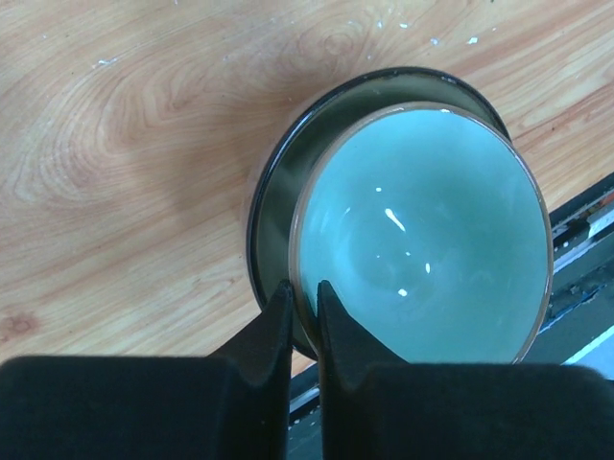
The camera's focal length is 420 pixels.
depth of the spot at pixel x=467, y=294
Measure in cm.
~17.7 cm
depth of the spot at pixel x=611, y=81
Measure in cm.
~28.2 cm
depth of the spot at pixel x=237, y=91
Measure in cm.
~19.4 cm
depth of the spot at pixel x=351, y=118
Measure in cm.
~15.2 cm
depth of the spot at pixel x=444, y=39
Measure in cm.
~22.5 cm
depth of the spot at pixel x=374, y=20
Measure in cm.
~20.8 cm
